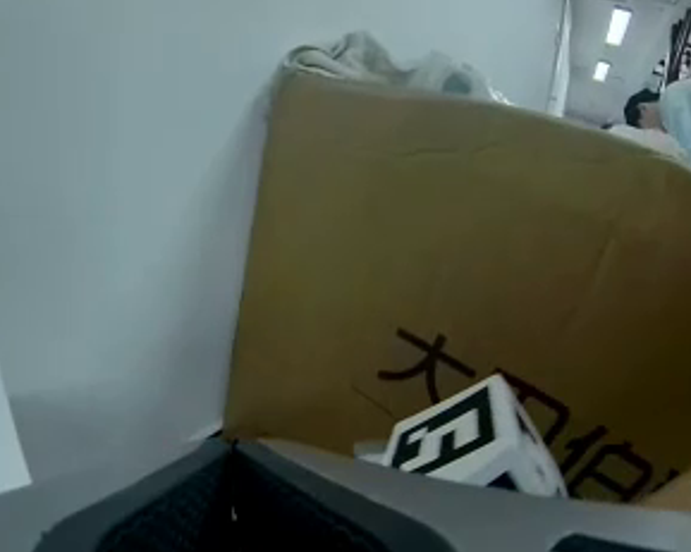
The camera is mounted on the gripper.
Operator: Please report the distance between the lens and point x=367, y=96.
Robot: 310 millimeters
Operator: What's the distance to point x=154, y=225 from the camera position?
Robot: 315 millimeters
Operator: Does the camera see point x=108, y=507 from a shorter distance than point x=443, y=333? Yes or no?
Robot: yes
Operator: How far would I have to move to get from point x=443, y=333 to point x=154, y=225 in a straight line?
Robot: 285 millimeters
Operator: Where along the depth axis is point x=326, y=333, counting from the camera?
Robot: 390 millimeters
